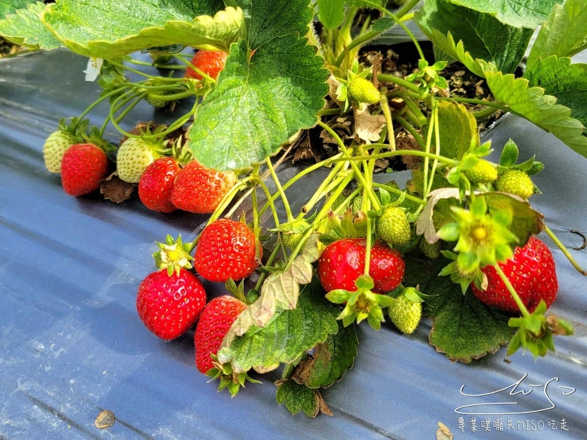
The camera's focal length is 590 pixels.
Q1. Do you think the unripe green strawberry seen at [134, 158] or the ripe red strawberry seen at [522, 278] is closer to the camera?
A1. That would be the ripe red strawberry.

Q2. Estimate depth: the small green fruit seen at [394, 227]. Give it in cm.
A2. The depth is 24.8 cm.

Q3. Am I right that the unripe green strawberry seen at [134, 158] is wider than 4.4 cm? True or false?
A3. false

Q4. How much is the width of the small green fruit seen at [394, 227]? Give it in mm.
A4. Around 17 mm, I'd say.

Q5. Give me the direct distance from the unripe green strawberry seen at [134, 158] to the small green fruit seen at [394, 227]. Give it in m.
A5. Estimated: 0.182 m.

